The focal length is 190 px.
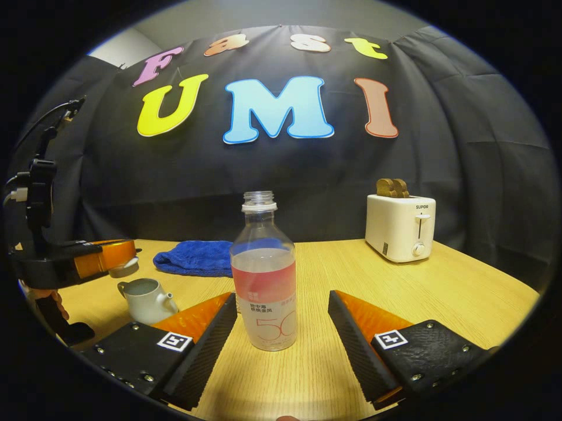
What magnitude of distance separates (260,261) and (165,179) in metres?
0.635

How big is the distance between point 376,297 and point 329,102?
62.8cm

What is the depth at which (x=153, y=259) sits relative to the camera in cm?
38.9

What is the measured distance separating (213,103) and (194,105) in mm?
81

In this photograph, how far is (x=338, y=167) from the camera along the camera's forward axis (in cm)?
54.2

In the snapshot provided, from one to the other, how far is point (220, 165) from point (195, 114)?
26.2 cm

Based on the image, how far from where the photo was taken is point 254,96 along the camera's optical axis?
0.528m

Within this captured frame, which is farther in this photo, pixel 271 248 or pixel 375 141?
pixel 375 141

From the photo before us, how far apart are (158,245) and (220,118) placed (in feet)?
1.881

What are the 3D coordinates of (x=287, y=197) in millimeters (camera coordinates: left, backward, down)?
(-19, -570, -46)

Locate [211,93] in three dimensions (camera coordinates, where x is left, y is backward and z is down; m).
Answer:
(0.260, -0.536, -0.497)

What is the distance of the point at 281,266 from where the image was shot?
14.6cm

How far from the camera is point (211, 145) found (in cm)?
56.1

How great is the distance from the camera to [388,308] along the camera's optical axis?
209 millimetres

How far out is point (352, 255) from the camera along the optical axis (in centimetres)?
44.2

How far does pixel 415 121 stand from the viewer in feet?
1.593

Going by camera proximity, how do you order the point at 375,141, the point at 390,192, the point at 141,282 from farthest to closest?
the point at 375,141, the point at 390,192, the point at 141,282

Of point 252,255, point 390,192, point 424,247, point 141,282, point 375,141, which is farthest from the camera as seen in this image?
point 375,141

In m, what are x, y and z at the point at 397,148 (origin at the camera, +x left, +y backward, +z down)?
(-0.394, -0.513, -0.240)

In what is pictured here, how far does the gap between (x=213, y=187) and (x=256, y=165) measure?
16.3 cm

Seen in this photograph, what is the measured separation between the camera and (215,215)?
599mm

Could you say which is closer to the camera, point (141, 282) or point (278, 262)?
point (278, 262)

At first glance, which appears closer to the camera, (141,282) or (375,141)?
(141,282)
